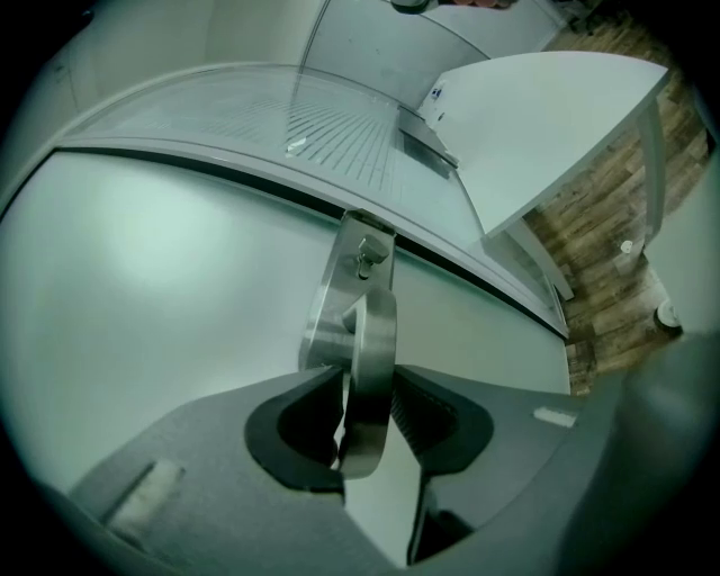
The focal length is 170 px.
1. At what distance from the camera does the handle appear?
Approximately 9.6 centimeters
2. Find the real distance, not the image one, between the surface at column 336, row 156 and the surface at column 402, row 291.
Approximately 25.9 centimeters
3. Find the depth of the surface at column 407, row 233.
Approximately 21.0 centimeters
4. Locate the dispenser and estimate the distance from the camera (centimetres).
I don't see any dispenser in this image.
